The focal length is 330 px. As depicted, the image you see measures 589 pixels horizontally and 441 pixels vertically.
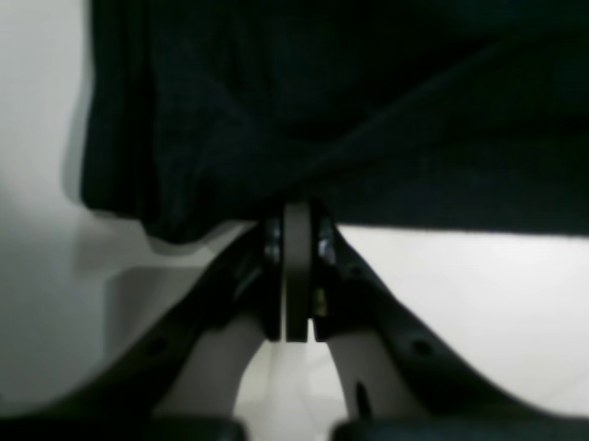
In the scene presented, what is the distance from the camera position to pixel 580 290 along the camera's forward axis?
154 millimetres

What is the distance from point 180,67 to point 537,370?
0.210 m

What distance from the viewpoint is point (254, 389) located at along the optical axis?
0.158 m

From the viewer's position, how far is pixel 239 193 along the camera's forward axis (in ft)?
0.427

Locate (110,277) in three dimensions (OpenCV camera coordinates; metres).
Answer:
(-0.084, 0.026, 0.151)

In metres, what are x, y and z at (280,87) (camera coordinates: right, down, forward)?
(-0.005, -0.051, 0.129)

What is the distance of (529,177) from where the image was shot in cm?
13.8

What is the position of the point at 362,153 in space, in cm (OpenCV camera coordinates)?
(2.7, -2.7, 13.3)

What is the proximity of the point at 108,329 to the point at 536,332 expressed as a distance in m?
0.202

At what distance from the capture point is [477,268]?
152 millimetres

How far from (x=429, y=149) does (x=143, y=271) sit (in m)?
0.133

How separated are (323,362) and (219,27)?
14.9cm

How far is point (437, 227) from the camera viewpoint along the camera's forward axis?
0.142 meters

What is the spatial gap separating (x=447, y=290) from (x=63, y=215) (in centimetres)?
17.7

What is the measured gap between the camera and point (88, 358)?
15.6cm

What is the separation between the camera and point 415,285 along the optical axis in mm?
150

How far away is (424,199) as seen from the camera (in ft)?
0.458

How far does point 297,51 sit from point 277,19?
0.014 metres
